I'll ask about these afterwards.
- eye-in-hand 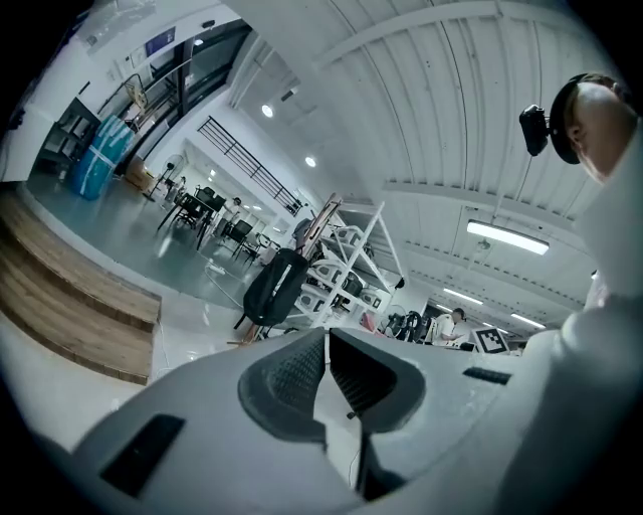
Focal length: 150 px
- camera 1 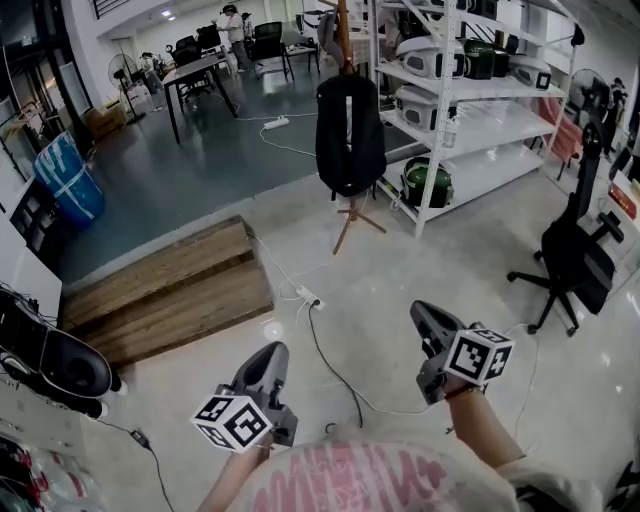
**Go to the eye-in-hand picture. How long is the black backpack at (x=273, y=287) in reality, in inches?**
22.6

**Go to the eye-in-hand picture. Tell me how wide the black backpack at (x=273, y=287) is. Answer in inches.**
12.2

